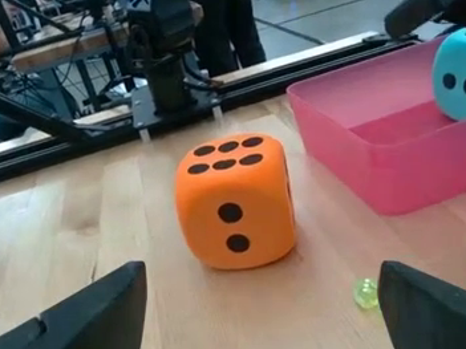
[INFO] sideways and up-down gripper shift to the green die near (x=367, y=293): right by 8cm, down by 9cm
